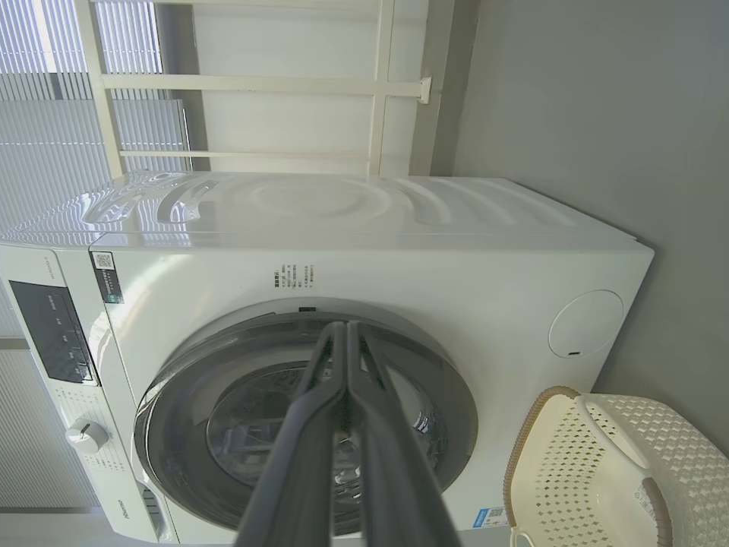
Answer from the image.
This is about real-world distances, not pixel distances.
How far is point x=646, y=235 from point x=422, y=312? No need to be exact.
12 inches
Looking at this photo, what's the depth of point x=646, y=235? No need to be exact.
20 inches
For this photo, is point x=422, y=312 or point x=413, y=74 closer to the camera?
Point x=422, y=312
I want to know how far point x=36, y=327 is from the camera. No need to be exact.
15 inches
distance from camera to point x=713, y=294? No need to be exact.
17 inches
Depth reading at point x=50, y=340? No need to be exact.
16 inches
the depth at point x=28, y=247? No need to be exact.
14 inches
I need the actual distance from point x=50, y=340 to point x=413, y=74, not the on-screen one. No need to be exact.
41 inches
